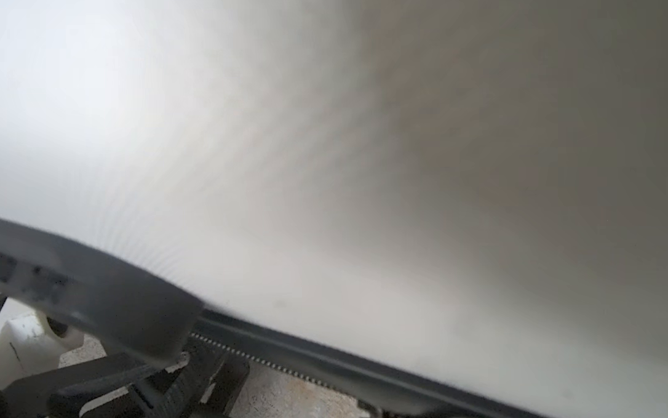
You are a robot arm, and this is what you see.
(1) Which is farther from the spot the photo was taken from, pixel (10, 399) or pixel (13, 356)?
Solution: pixel (13, 356)
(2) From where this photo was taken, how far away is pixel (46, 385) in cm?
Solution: about 16.0 cm
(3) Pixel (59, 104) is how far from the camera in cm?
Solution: about 5.1 cm
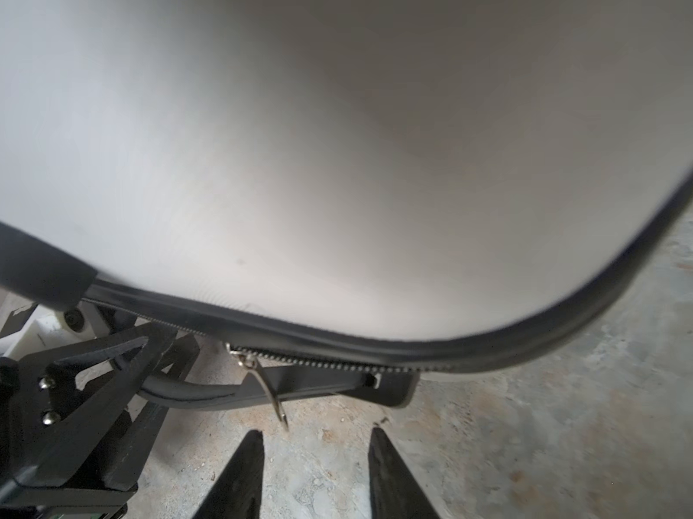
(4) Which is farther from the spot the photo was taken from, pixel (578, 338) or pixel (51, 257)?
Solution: pixel (578, 338)
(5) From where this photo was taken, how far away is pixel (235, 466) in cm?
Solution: about 6.7 cm
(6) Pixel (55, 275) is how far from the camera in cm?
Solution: about 5.9 cm
